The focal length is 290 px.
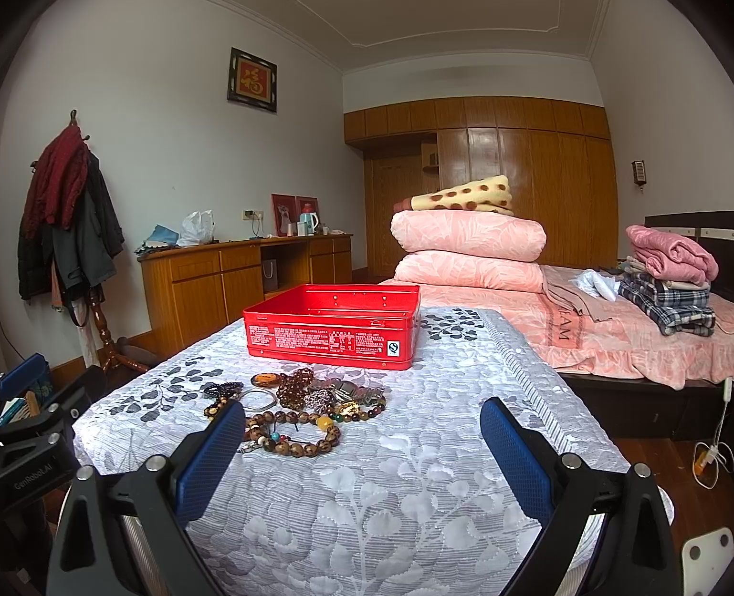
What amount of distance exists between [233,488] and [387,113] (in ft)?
14.061

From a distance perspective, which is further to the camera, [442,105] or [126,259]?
[442,105]

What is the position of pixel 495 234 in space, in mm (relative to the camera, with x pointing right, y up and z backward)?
(494, 250, -1044)

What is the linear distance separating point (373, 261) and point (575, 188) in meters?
3.146

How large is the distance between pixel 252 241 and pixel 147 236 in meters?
0.798

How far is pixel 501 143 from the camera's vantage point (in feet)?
9.656

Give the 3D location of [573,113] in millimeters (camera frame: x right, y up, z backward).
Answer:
(2518, 2317, -2388)

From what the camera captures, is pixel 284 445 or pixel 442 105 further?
pixel 442 105

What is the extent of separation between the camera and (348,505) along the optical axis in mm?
155

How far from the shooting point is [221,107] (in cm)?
197.2

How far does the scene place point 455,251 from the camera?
114.9cm

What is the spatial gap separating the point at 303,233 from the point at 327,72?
106.55 inches

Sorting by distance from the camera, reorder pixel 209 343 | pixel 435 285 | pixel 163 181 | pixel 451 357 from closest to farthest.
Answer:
pixel 451 357
pixel 209 343
pixel 435 285
pixel 163 181

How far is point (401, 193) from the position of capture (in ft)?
13.770

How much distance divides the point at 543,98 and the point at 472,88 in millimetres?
935

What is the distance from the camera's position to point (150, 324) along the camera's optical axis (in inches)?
65.14

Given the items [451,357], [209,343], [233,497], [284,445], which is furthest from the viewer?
[209,343]

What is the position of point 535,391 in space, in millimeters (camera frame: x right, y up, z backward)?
(190, -102, -278)

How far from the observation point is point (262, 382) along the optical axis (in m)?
0.317

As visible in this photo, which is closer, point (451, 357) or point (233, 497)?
point (233, 497)

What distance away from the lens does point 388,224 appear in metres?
4.381

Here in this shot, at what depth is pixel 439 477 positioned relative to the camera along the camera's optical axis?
176 millimetres

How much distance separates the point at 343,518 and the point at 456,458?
0.099 meters
